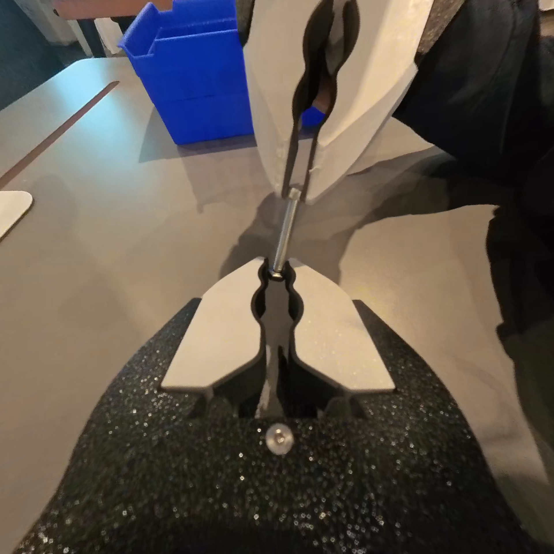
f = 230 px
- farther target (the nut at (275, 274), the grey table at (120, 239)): The grey table.
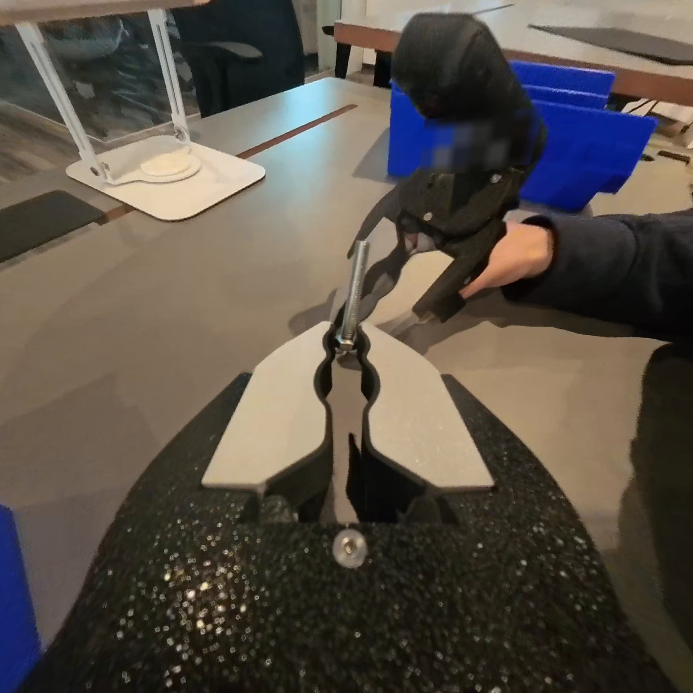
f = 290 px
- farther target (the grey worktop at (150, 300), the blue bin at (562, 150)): The blue bin.
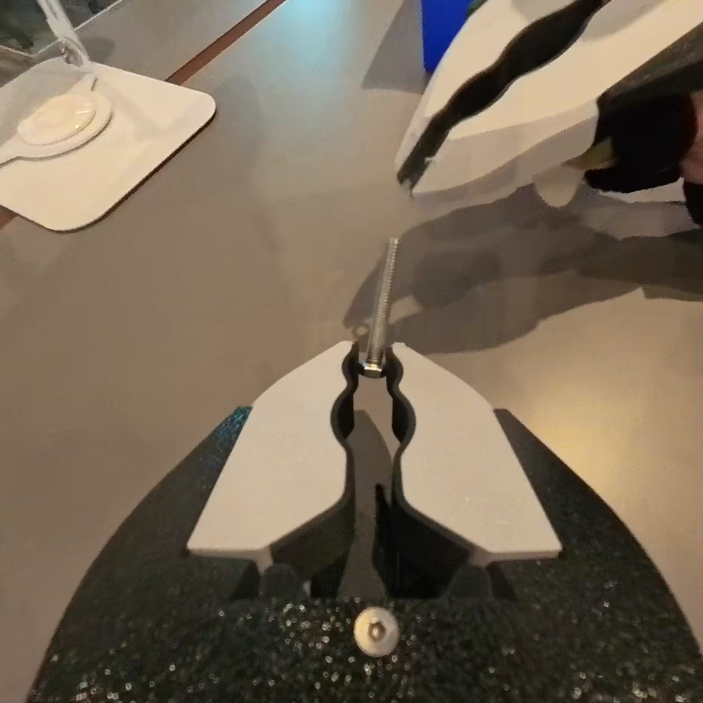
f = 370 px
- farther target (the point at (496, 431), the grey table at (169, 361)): The grey table at (169, 361).
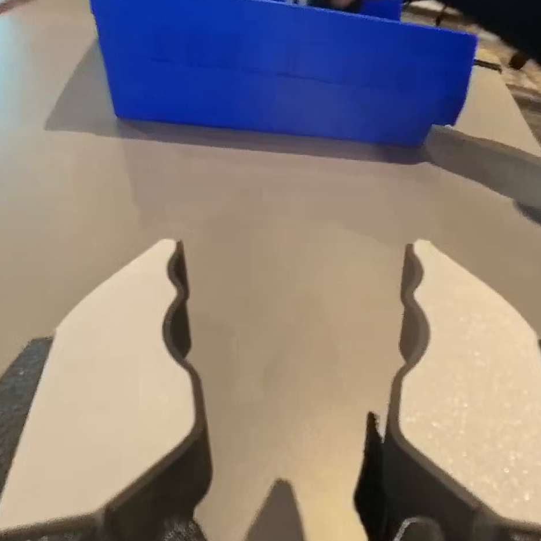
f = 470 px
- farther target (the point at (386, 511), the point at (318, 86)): The point at (318, 86).
